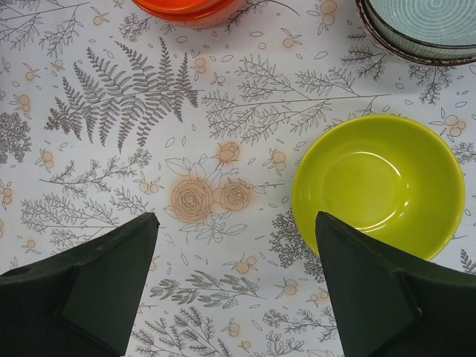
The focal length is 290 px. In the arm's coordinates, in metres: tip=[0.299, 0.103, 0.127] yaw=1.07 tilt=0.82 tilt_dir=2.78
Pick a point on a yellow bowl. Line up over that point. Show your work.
Yellow bowl: at (379, 171)
Spot straight below the gripper: (256, 195)
Offset right in the picture ≈ 0.101 m
Offset up in the picture ≈ 0.022 m
Picture right, in the arm's axes = (cos(yaw), sin(yaw)) = (cos(1.07), sin(1.07)) = (0.480, 0.877)
Picture up, in the arm's axes = (-sin(yaw), cos(yaw)) = (-0.877, 0.480)
Move = offset right × picture right + offset up × picture up = 0.101 × (0.480, 0.877) + 0.022 × (-0.877, 0.480) = (0.029, 0.099) m
New position = tip + move = (0.299, 0.103) + (0.029, 0.099) = (0.328, 0.202) m
Length of the move = √(0.029² + 0.099²) = 0.103 m
Lined up to begin with (within 0.02 m)? 0.103 ≥ 0.02, so no
